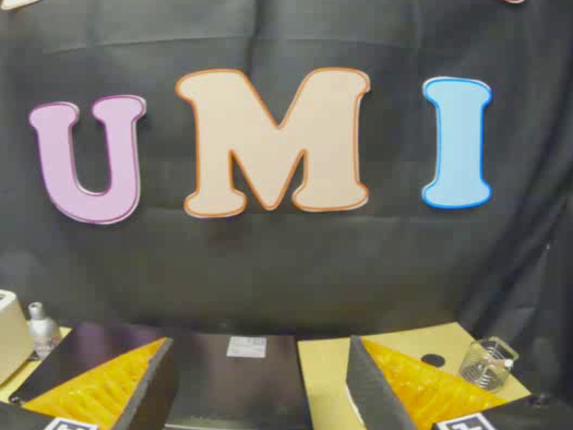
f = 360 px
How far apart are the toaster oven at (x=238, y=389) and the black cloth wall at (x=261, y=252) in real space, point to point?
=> about 392 mm
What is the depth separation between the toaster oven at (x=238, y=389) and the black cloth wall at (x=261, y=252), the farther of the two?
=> about 366 mm
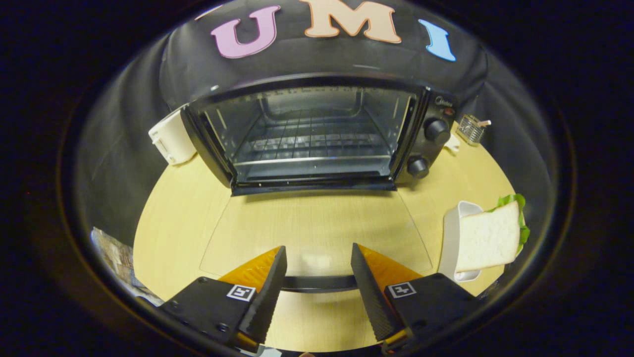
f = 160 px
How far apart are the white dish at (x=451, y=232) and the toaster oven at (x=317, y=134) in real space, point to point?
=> about 322 mm
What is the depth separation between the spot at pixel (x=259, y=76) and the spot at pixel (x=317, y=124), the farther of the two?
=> about 219 mm
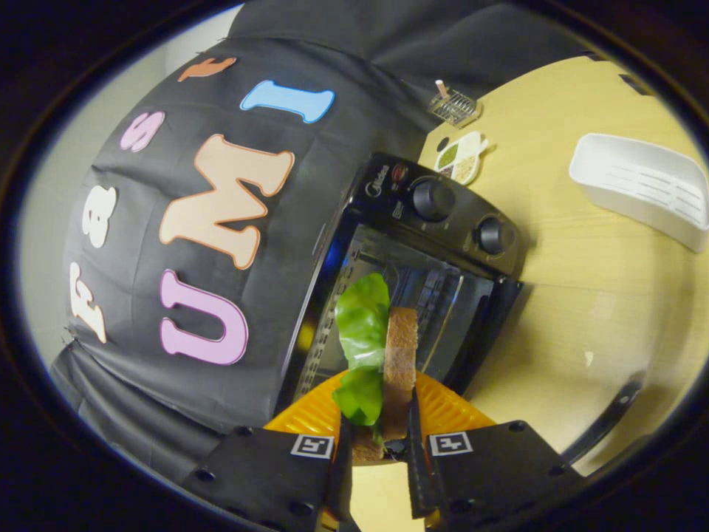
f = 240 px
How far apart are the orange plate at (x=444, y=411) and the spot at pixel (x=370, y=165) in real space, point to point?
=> about 168 mm
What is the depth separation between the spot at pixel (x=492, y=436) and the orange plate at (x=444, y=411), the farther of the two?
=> about 29 mm
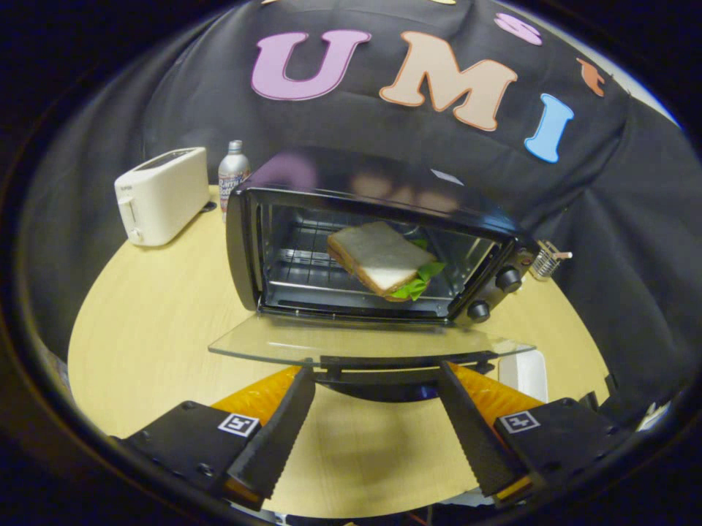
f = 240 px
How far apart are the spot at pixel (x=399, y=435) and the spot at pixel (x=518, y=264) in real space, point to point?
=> about 262 mm
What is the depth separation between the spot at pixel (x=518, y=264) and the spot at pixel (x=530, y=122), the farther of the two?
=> about 222 mm
